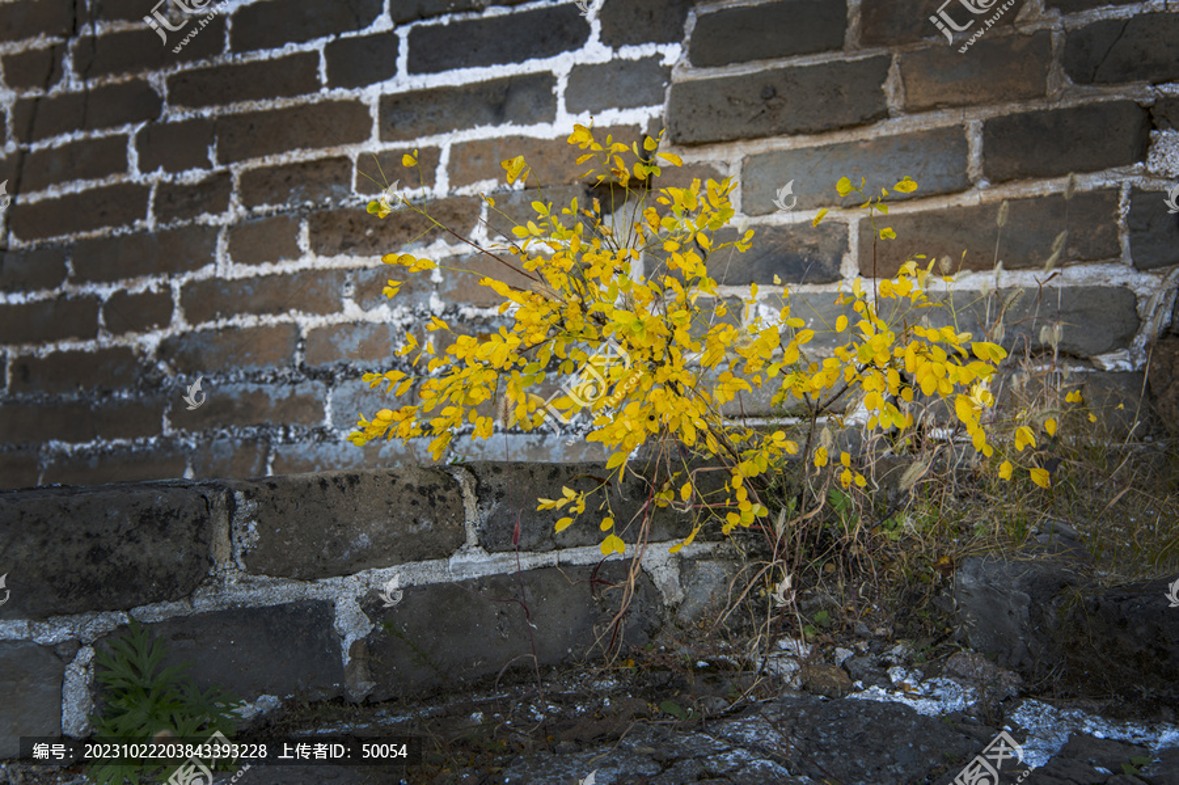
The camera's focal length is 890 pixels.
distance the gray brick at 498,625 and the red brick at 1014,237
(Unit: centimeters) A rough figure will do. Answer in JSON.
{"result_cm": 92}
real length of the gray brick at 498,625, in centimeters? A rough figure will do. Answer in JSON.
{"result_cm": 36}
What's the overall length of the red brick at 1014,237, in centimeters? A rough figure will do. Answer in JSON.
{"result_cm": 38}
